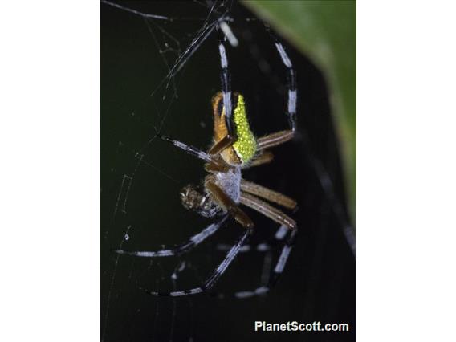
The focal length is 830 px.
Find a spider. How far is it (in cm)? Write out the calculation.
Pixel: (230, 179)
Endpoints: (206, 290), (271, 34)
Apparent span = sqrt((271 - 206)^2 + (290 - 34)^2) = 264 px
True span: about 4.2 cm
Depth = focal length * true span / apparent span = 830 * 4.2 / 264 = 13.2 cm
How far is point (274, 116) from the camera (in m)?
0.146
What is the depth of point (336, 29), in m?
0.120
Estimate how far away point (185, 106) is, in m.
0.132
